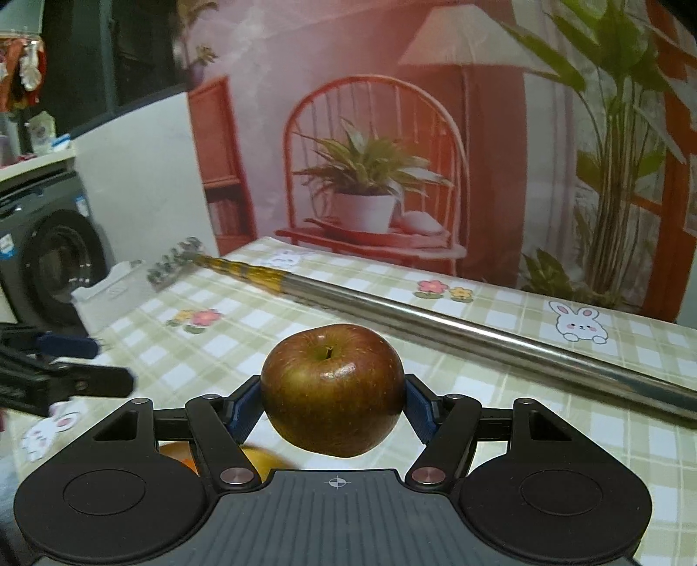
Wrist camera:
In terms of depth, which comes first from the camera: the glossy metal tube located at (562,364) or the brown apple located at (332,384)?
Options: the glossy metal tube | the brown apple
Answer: the brown apple
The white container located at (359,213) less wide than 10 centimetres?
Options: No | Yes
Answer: Yes
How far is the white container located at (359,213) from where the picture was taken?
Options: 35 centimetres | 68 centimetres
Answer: 68 centimetres
